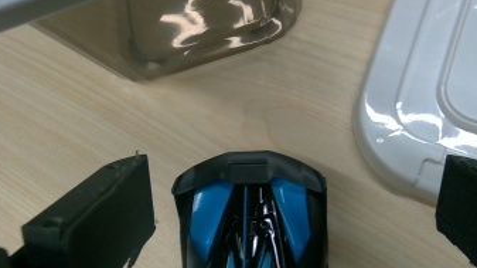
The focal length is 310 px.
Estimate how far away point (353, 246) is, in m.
0.15
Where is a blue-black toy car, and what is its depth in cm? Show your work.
Pixel: (249, 196)
Edge pixels: (181, 233), (326, 233)
Size in the image = 326 - 181 = 145 px
Physical size ~ 6.2 cm
Distance = focal length * physical size / size in the image = 310 * 6.2 / 145 = 13.3 cm
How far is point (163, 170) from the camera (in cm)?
17.7
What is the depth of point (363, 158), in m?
0.16
